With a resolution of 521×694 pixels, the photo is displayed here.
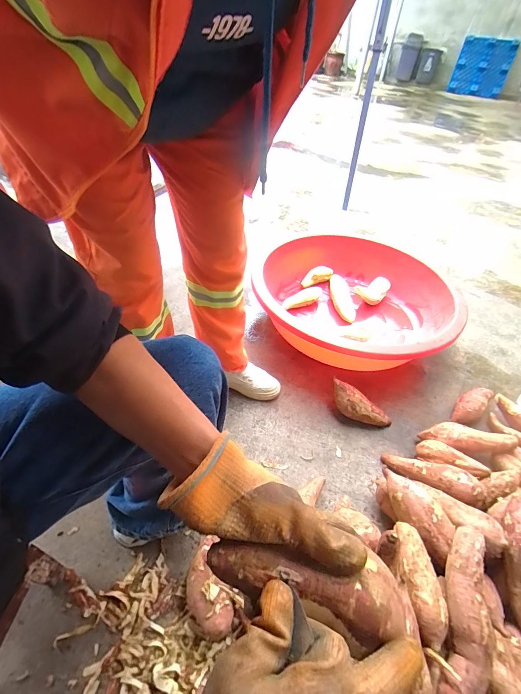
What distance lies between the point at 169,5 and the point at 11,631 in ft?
2.946

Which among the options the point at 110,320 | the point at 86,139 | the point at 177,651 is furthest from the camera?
the point at 177,651

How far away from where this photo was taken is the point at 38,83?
0.374 metres

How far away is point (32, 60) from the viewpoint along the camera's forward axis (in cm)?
36.0

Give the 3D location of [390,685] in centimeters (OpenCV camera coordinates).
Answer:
(8.4, 21.9, 21.3)

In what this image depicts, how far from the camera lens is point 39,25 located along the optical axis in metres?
0.315

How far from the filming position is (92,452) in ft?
1.137

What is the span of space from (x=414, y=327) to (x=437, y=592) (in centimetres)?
88.2

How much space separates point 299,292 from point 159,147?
0.826 metres

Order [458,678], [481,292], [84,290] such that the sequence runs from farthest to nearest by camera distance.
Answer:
1. [481,292]
2. [458,678]
3. [84,290]

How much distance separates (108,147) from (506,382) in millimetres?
1258

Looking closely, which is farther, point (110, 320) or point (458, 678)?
point (458, 678)

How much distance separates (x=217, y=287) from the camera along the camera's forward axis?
73.7 centimetres

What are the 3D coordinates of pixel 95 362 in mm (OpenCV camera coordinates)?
(-155, 14, 308)

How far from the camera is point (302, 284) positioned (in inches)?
53.92

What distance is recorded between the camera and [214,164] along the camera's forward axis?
1.883 ft

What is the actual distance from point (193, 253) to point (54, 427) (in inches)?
17.87

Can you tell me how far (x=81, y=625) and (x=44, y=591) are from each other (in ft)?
0.313

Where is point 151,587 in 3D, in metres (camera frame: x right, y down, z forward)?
(-0.205, 0.455, 0.621)

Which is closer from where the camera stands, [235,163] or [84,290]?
[84,290]

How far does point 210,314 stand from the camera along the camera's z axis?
0.814 m

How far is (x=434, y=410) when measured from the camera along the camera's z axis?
996 mm

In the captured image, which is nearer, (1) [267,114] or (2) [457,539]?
(1) [267,114]
